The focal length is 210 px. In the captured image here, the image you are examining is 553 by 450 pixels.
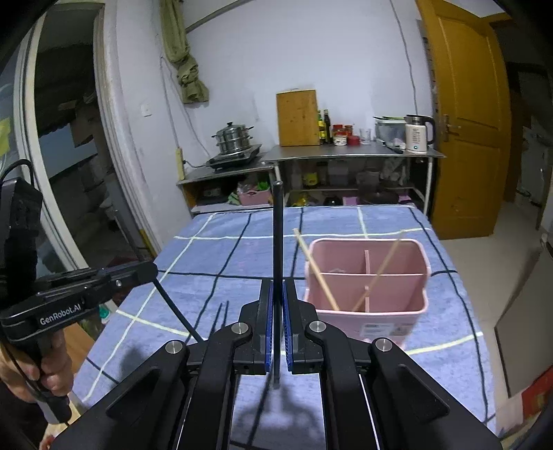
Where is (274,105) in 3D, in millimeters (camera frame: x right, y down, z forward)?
(4, -988, 1440)

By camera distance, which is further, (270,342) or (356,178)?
(356,178)

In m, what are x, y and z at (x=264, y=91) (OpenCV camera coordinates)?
(-0.076, -1.098, 1.390)

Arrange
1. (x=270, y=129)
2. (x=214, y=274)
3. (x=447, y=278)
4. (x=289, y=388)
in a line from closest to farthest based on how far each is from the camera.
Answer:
(x=289, y=388)
(x=447, y=278)
(x=214, y=274)
(x=270, y=129)

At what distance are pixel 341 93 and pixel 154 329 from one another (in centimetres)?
170.7

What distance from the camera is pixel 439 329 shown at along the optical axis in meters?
0.235

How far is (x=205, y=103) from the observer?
4.931ft

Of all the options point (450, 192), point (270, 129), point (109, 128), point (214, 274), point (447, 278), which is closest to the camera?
point (447, 278)

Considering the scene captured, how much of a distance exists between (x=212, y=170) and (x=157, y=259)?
3.380 feet

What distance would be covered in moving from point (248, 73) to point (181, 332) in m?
1.742

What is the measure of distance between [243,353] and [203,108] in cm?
193.0

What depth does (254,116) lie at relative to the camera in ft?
4.987

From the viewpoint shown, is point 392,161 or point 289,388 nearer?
point 289,388

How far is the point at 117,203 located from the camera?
1621mm

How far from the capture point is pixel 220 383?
0.052 metres

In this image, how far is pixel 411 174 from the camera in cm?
137.7

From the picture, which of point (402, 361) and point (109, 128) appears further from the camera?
point (109, 128)

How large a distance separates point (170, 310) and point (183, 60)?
1.847 m

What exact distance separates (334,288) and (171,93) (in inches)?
68.36

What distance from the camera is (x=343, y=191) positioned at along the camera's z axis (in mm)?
1558

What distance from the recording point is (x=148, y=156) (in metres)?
1.135

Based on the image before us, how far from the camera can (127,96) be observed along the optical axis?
86.5 centimetres

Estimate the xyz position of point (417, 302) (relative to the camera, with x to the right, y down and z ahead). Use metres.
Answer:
(0.175, 0.084, 0.208)
